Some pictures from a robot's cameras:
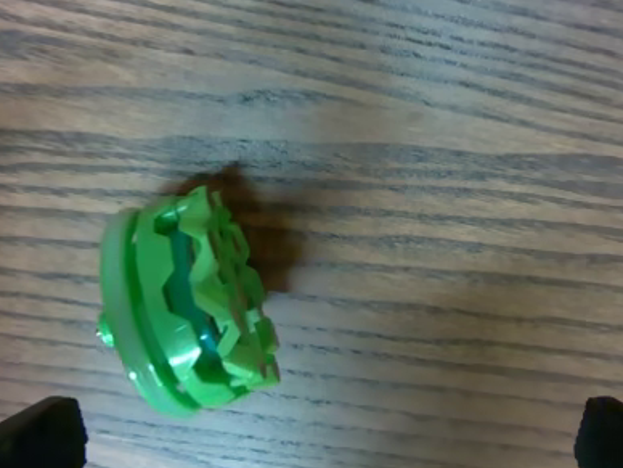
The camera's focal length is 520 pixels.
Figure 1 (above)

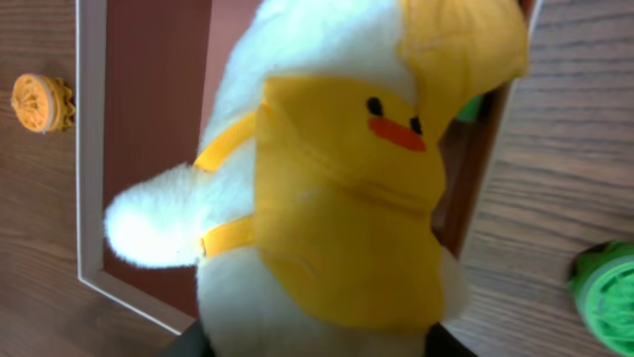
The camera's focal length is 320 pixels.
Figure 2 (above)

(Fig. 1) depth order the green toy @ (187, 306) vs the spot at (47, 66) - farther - the spot at (47, 66)
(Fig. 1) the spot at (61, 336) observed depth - 160 millimeters
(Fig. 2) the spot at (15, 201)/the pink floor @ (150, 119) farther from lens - the spot at (15, 201)
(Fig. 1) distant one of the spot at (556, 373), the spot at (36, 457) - the spot at (556, 373)
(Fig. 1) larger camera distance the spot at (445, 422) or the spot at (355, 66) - the spot at (445, 422)
